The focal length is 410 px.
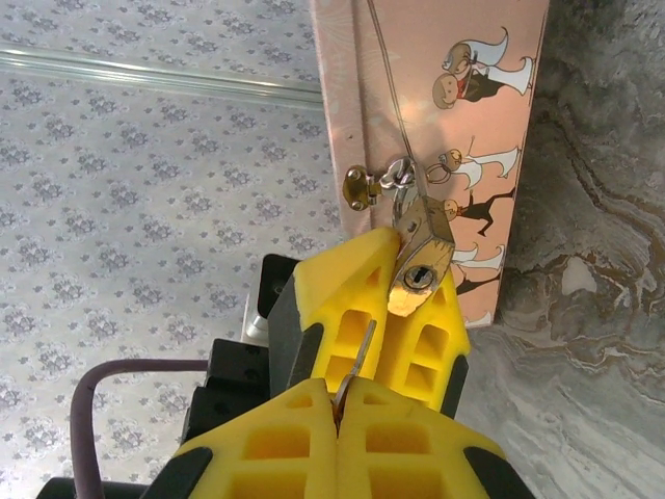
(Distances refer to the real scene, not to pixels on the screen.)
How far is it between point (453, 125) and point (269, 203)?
627mm

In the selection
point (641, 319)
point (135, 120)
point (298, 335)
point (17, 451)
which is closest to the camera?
point (298, 335)

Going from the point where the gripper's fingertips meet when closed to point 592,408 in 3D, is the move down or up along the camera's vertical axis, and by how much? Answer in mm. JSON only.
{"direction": "down", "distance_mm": 32}

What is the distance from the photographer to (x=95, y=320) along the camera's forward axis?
2.234 feet

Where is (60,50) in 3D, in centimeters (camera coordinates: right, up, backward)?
(-49.7, 36.4, -73.1)

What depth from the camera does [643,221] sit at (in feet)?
0.507

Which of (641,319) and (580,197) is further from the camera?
(580,197)

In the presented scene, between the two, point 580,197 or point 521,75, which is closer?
point 521,75

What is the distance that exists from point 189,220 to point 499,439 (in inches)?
25.18

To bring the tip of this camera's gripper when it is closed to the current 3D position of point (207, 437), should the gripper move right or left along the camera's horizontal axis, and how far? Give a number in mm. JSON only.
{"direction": "left", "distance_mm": 22}

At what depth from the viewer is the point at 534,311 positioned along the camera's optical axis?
21.6cm

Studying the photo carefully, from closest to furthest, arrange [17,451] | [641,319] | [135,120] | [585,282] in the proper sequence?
1. [641,319]
2. [585,282]
3. [17,451]
4. [135,120]

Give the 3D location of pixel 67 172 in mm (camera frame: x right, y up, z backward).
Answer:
(-481, 141, -724)

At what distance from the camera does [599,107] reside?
0.181m

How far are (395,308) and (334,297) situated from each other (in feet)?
0.067

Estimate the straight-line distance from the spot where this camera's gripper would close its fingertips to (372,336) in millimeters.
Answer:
27

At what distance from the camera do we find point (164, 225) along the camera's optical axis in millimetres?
732

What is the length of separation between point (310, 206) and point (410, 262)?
67.4cm

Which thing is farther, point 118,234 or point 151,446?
point 118,234

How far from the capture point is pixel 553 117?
0.697 ft

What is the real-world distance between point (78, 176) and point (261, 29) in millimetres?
416

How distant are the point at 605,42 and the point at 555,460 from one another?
195 millimetres

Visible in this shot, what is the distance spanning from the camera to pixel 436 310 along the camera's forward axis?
12.6 cm

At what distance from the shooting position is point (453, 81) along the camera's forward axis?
157mm

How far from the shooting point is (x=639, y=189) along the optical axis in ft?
0.518

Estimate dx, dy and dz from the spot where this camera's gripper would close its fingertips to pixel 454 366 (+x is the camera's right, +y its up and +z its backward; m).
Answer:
(0.038, -0.002, -0.037)

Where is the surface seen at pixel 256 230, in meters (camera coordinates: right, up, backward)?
(-0.144, 0.037, -0.755)
